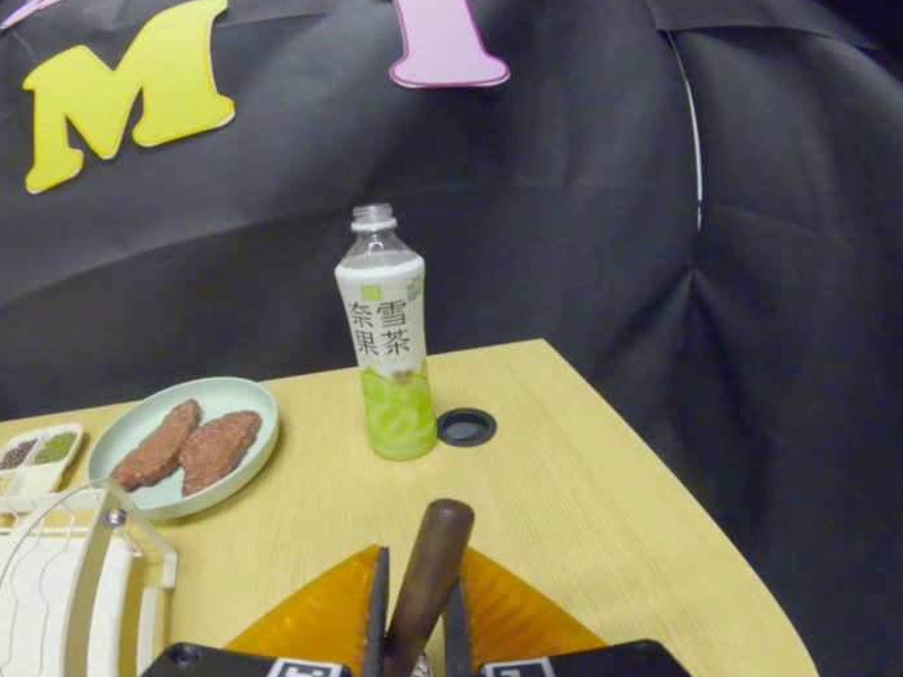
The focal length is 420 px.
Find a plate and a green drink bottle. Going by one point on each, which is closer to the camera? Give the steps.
Plate: at (228, 395), depth ≈ 41.4 cm
Green drink bottle: at (379, 273), depth ≈ 24.2 cm
Comparison: 24.2 < 41.4
Closer: green drink bottle
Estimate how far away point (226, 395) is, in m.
0.414
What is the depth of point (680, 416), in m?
0.670
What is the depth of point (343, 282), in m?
0.252
